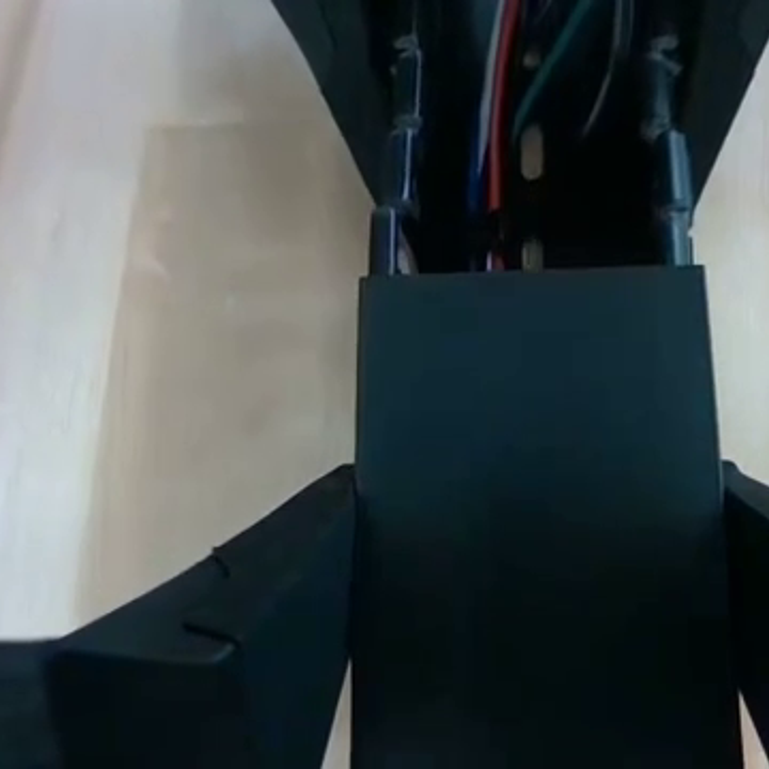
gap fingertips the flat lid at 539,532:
18 mm
